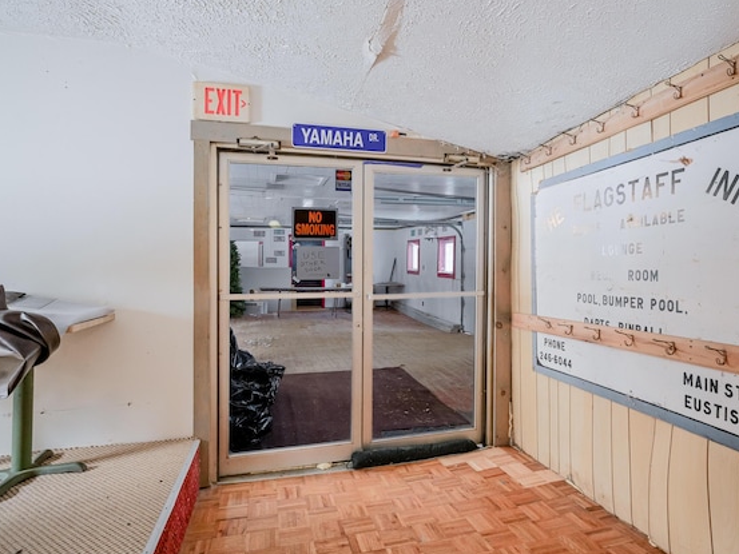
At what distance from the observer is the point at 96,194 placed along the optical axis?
2.55 metres

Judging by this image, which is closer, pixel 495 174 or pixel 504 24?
pixel 504 24

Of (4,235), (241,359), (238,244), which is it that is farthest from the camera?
(238,244)

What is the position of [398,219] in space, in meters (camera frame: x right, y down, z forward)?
(0.73, -1.39, 10.16)

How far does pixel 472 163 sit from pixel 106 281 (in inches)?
98.5

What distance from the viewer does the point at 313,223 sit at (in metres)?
3.03

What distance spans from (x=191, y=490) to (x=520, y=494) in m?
1.86

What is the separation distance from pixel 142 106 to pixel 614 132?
269 centimetres

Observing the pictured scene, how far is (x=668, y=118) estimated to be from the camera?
187 cm

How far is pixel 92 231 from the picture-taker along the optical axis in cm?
255

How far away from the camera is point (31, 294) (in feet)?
8.14

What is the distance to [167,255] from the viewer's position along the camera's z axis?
8.64 feet

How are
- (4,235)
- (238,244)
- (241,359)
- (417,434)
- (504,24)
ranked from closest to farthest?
(504,24) → (4,235) → (417,434) → (241,359) → (238,244)

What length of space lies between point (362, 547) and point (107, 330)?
1.89 metres

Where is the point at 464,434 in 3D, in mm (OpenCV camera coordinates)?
(719, 1187, 3132)

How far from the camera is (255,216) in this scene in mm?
9672

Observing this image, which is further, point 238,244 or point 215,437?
point 238,244

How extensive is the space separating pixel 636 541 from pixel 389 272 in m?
10.5

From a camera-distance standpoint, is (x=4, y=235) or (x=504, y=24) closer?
(x=504, y=24)

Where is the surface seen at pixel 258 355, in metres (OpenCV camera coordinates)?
(-1.59, 1.14, 6.17)

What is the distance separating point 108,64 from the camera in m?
2.56

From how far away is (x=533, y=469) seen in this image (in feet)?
8.92

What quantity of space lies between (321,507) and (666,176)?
2.42m
